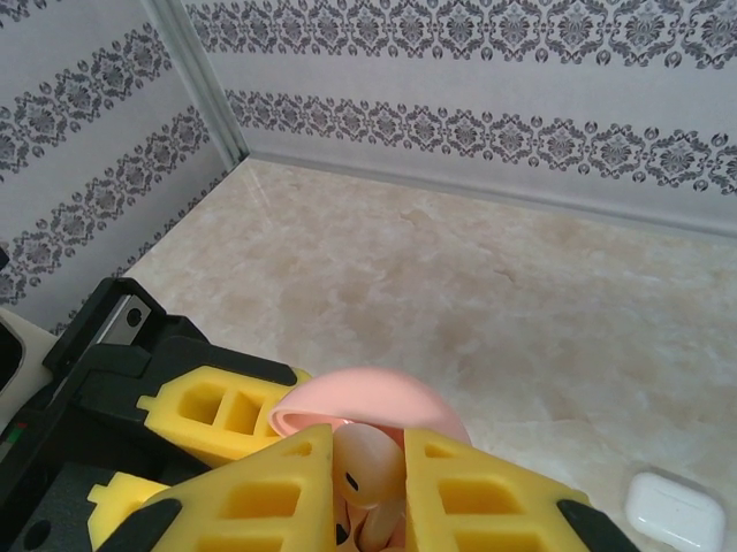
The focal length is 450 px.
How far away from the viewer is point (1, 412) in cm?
11.8

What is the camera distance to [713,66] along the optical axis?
40.6 centimetres

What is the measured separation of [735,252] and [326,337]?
1.461 feet

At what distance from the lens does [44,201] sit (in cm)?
61.4

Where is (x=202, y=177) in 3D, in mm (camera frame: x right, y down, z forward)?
(-304, -189, 824)

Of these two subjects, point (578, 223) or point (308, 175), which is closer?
point (578, 223)

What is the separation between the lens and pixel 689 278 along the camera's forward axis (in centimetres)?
46.3

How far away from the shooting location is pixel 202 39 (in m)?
0.707

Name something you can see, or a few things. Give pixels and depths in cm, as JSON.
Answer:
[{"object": "closed white charging case", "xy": [675, 513], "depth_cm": 32.0}, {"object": "lid", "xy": [380, 398], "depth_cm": 9.9}, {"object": "pinkish earbud", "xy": [371, 460], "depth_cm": 9.3}]

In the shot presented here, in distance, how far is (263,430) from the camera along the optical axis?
112 millimetres

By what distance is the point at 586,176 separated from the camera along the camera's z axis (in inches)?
21.51

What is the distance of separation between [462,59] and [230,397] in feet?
1.695

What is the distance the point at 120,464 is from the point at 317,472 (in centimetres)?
8.6

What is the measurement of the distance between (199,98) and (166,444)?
773 mm

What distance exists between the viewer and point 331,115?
688mm

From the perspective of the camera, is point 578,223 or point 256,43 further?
point 256,43

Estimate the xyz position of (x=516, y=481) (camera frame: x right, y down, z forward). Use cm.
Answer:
(2.3, 3.1, 6.9)

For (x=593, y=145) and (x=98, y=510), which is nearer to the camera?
(x=98, y=510)
